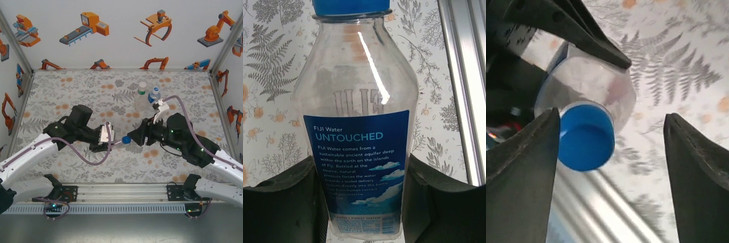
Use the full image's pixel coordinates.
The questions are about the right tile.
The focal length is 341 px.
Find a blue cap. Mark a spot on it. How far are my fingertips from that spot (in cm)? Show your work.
Where the fingertips would meet: pixel (611, 118), depth ~ 14.9 cm
Blue cap: pixel (587, 137), depth ~ 16.3 cm
Forward = object depth - fingertip depth = 16.3 - 14.9 = 1.4 cm
Right of the fingertips ~ -1.2 cm
Down from the fingertips ~ 1.1 cm
Straight-line distance = sqrt(forward**2 + right**2 + down**2) = sqrt(1.4**2 + (-1.2)**2 + 1.1**2) = 2.1 cm
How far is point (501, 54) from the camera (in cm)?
24.9
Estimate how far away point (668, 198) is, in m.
0.396
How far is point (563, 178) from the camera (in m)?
0.484
